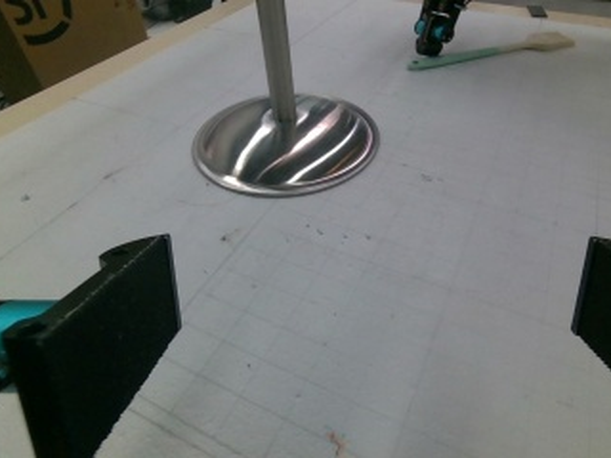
The range from the camera to point (264, 205) is 0.282m.
Depth comparison of point (291, 109) and point (503, 338): the farther is point (291, 109).
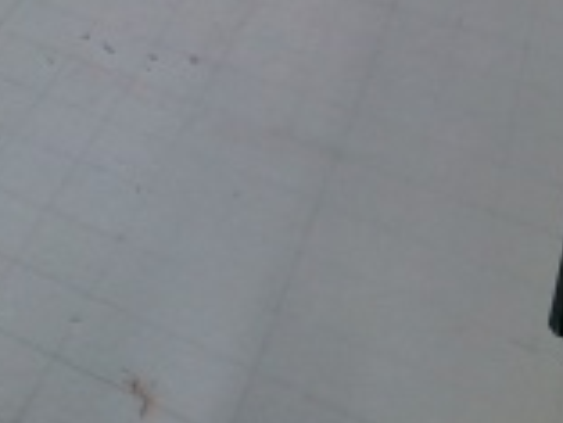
The range from the camera to point (503, 98) is 0.282m.
Depth comparison of point (385, 73) and point (277, 403): the farther is point (385, 73).
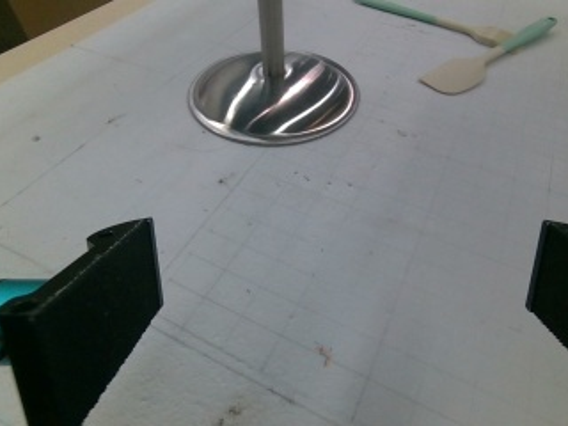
The range from the camera to point (304, 20) is 0.434m.
Depth comparison of point (453, 380) and point (501, 279): the farther is point (501, 279).
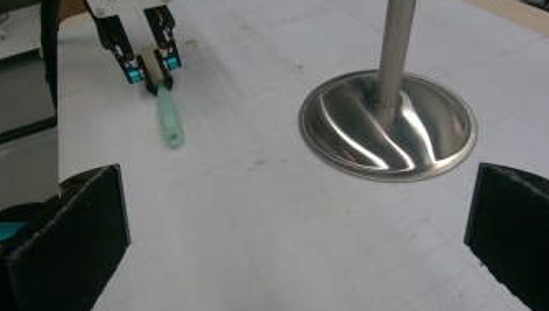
The range from the camera to point (428, 221) is 0.243m.
Depth comparison of point (222, 201) and point (301, 262): the farther is point (222, 201).
